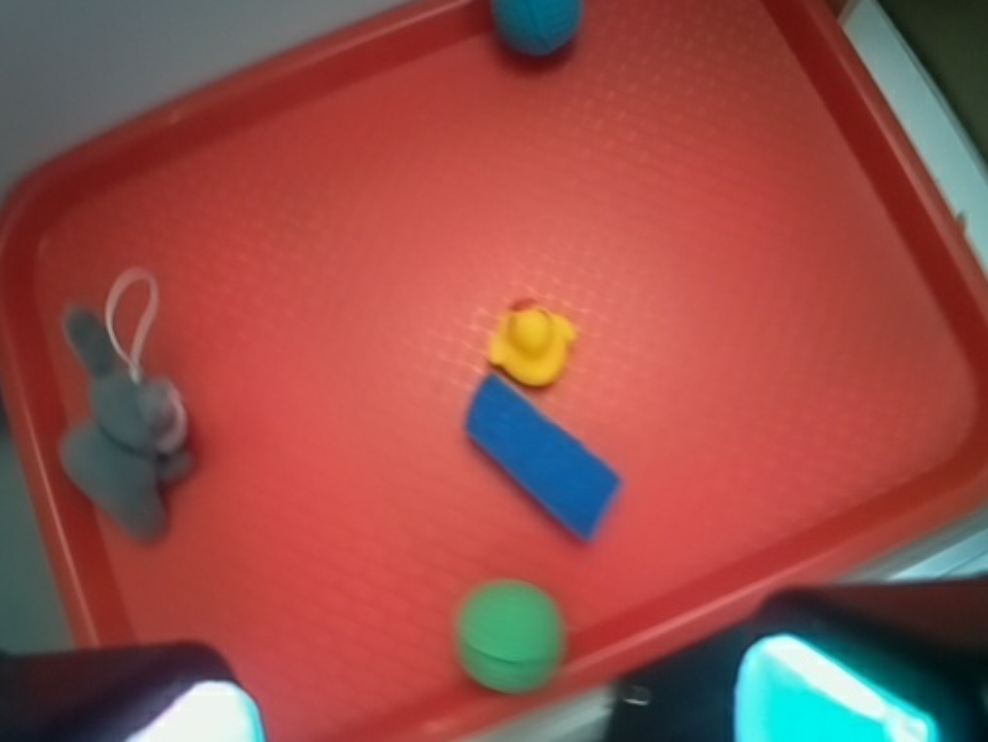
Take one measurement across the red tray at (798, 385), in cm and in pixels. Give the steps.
True size ~ 41.0 cm
Edge pixels: (45, 539), (919, 164)
Apparent size = sqrt((919 - 45)**2 + (539 - 164)**2) = 951 px
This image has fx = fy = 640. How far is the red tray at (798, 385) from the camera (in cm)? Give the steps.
Distance = focal length * true size / apparent size = 640 * 41.0 / 951 = 27.6 cm
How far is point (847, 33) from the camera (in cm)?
29.4
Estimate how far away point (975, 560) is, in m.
0.264
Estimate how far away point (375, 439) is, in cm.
27.3
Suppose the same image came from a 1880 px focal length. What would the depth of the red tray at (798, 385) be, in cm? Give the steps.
Distance = focal length * true size / apparent size = 1880 * 41.0 / 951 = 81.1 cm
